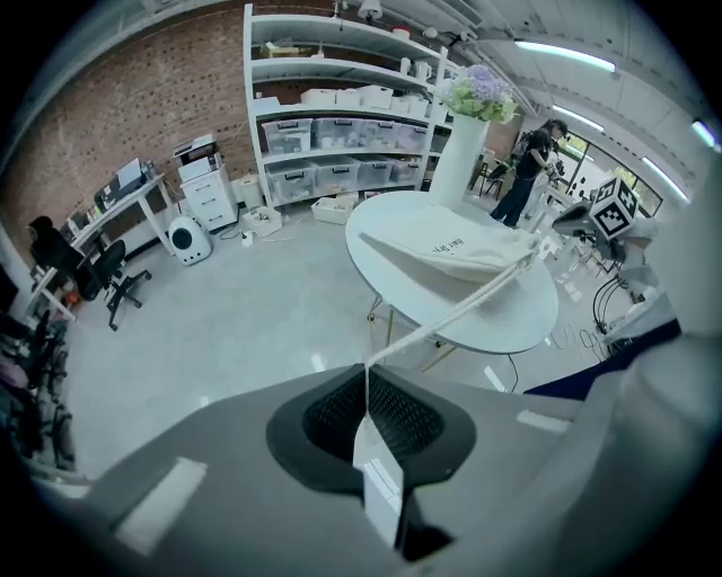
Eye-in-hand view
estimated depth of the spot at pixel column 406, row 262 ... 25 centimetres.
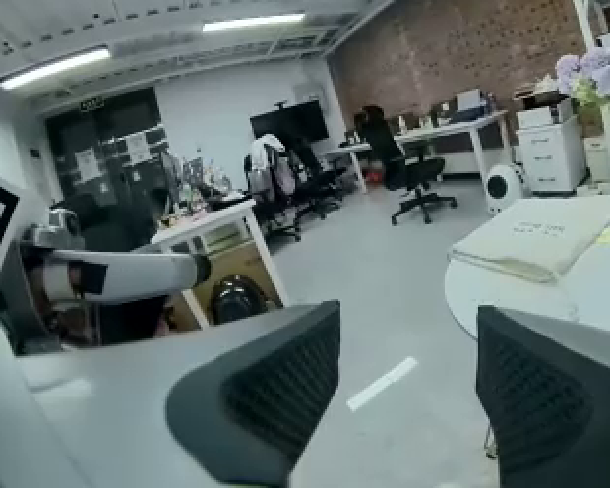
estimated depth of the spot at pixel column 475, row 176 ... 302 centimetres.
